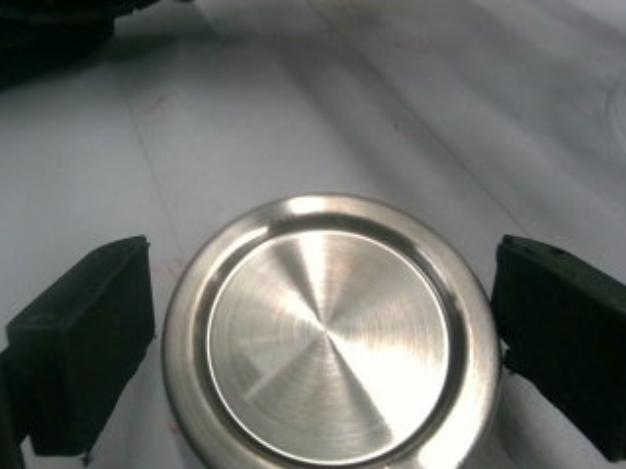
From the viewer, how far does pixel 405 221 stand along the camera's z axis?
105mm

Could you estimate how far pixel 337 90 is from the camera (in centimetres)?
16.0

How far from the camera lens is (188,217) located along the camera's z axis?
0.131 m

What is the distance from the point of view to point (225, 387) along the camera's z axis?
0.285 ft

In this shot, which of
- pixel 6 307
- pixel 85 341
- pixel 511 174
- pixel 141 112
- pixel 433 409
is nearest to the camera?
pixel 85 341

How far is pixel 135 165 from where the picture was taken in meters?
0.143

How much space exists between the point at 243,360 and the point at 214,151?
0.081 m

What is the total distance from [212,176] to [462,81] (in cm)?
9.9

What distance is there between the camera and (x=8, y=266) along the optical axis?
0.403ft

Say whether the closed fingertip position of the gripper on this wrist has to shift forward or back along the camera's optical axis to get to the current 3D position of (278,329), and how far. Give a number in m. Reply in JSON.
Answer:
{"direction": "back", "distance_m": 0.020}

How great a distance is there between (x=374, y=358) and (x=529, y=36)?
0.502ft

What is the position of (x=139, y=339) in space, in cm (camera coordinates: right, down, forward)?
(-3.4, 2.1, 8.2)

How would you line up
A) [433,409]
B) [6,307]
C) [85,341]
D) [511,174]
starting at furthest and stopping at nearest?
[511,174] > [6,307] > [433,409] > [85,341]

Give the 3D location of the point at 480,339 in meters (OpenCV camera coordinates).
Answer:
(0.033, 0.021, 0.087)

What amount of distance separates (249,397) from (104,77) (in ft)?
0.488

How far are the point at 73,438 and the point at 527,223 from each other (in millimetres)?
122

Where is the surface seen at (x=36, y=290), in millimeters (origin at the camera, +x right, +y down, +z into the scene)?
(-81, 16, 118)

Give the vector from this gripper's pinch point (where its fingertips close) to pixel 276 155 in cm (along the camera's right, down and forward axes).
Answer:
(-1.3, -3.3, 3.1)

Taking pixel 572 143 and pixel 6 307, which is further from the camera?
pixel 572 143

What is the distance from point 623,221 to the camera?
0.415 feet

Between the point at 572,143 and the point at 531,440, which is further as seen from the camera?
the point at 572,143

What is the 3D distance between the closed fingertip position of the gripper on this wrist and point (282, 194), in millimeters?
31

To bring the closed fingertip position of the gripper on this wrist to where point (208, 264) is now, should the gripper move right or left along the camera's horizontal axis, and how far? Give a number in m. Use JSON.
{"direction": "left", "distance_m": 0.026}

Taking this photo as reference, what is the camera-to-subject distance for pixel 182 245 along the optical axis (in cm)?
12.6

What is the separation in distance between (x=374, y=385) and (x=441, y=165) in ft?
0.263

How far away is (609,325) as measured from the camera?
2.58 inches

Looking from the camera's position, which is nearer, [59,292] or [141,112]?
[59,292]
